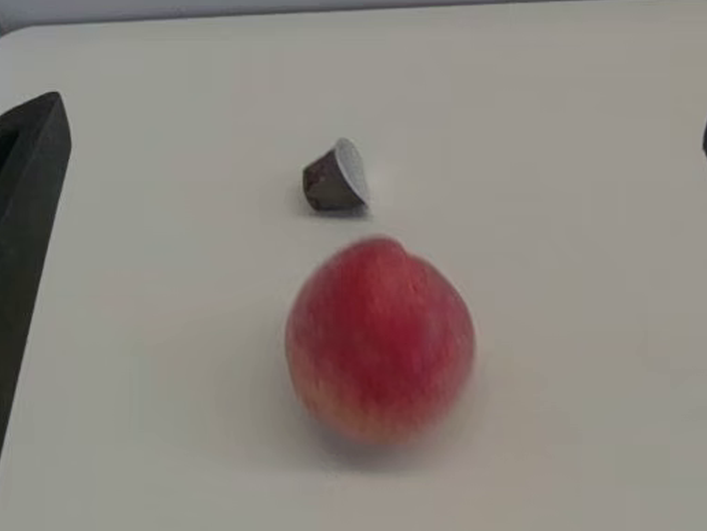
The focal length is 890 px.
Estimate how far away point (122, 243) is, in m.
0.447
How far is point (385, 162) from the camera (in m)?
0.460
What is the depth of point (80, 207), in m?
0.467
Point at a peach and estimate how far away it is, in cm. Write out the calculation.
Position in the image: (377, 335)
Opposite edges: (325, 424), (431, 265)
Apparent size = sqrt((431 - 325)**2 + (424 - 265)**2) = 191 px
True size ~ 7.4 cm
Depth = focal length * true size / apparent size = 890 * 7.4 / 191 = 34.5 cm
